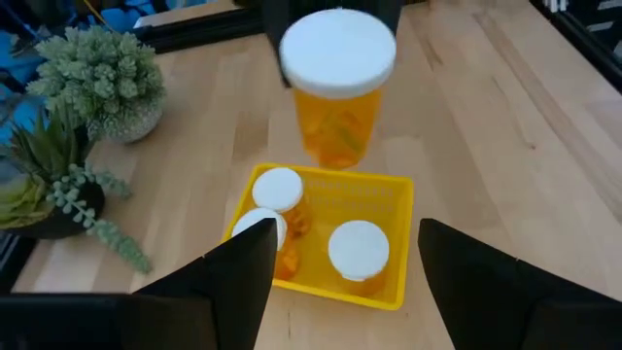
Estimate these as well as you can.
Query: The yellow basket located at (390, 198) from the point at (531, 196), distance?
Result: 14.2 centimetres
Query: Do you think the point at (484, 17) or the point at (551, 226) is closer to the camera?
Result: The point at (551, 226)
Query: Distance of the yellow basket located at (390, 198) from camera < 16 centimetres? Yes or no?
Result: No
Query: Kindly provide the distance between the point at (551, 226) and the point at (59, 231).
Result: 49.9 centimetres
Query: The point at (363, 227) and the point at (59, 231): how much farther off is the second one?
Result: 10.1 centimetres
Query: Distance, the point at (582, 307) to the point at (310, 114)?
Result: 10.1 centimetres
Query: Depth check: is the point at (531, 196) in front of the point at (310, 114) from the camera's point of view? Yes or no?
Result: No
